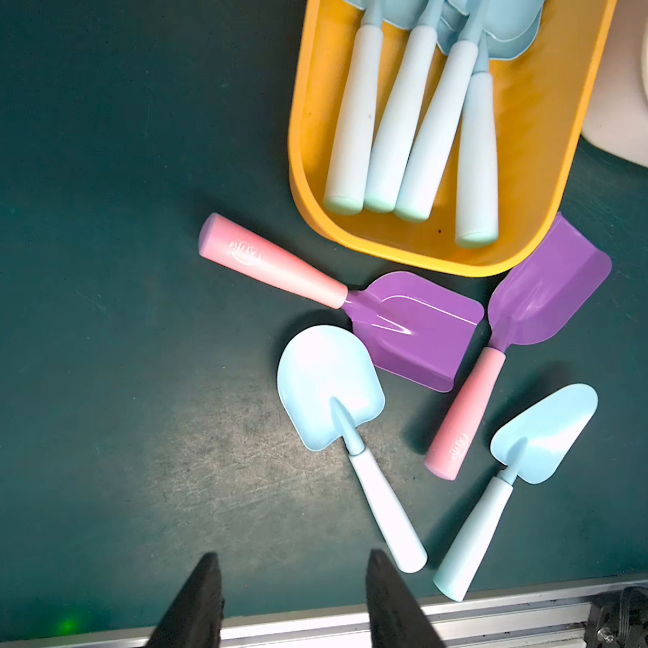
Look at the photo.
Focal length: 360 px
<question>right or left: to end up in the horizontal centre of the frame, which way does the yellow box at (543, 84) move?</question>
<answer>left</answer>
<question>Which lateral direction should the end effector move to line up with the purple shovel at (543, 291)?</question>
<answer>right</answer>
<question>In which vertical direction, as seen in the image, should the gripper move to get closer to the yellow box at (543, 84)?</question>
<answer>up</answer>
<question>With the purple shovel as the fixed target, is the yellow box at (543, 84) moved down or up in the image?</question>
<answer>down</answer>
